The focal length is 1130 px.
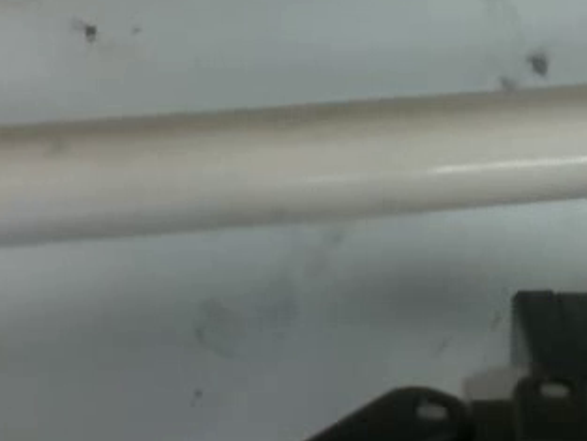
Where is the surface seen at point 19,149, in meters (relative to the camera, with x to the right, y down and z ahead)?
(-0.044, -0.012, 0.188)

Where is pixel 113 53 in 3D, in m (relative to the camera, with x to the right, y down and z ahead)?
(-0.049, -0.046, 0.310)

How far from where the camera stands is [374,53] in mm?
310

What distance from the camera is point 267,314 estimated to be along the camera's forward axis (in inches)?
11.20

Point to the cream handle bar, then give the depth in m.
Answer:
[424,160], 0.188 m

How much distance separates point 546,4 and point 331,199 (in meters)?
0.153

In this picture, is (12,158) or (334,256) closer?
(12,158)

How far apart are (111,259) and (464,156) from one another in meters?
0.128

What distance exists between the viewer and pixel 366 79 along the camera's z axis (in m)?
0.307

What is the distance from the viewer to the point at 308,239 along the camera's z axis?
0.956ft

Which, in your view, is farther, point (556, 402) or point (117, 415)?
point (117, 415)

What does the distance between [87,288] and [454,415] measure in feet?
0.559

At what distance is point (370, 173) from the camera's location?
0.616ft

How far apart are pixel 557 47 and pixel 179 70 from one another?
105 mm

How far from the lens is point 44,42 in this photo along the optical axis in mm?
312

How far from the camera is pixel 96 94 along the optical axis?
1.004 ft

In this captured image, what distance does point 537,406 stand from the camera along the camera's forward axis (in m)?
0.130

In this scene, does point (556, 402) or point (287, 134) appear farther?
point (287, 134)
